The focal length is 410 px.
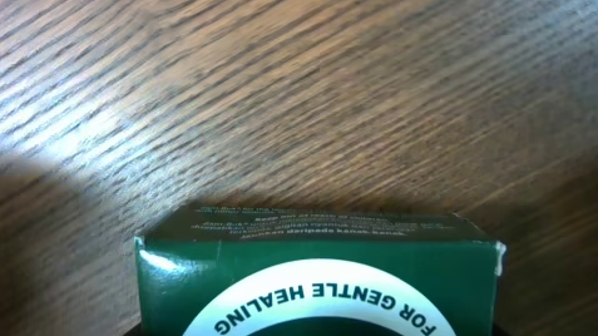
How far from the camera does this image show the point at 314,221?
8.4 cm

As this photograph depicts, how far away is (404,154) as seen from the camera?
9.4 centimetres

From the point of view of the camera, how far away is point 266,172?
0.097 metres

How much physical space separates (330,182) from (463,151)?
3.2cm

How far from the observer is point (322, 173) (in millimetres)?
96

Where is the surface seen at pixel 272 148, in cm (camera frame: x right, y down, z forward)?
(-0.6, -0.4, 9.6)

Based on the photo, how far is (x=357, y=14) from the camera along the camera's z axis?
0.300 feet

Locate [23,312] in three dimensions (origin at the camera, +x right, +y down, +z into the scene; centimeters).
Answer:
(-6.9, 3.6, 10.4)

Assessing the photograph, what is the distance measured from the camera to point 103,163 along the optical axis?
9.8 centimetres

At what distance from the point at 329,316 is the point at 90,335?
0.070m

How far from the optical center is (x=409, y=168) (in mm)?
95

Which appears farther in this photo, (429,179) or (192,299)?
(429,179)

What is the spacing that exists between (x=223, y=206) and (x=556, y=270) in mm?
82

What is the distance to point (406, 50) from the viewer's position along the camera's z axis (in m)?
0.092

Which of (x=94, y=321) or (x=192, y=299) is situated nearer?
(x=192, y=299)

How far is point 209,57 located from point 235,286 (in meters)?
0.053

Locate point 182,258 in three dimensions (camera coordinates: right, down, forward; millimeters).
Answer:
(-19, 15, 68)

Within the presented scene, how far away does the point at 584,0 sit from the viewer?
0.087 metres

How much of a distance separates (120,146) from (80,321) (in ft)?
0.152
